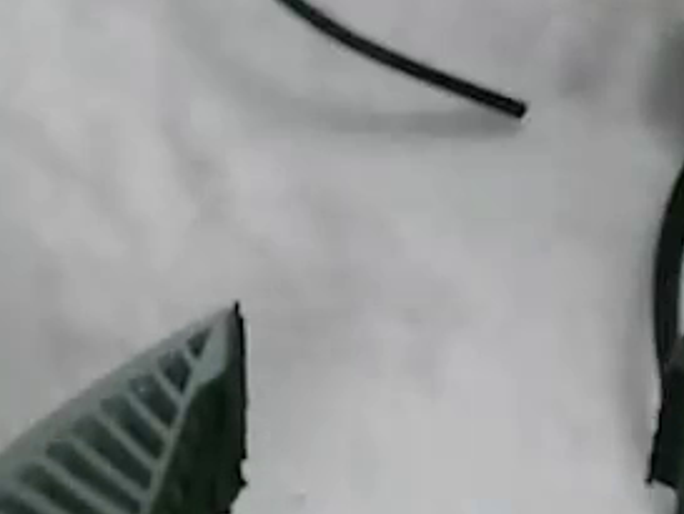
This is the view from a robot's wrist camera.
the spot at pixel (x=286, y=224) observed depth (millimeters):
206
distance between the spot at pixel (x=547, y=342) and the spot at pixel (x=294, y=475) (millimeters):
51
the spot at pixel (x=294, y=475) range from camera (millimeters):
208
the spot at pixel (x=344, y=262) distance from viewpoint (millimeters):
204
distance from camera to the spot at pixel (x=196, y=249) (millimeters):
211
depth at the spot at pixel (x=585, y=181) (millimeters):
193
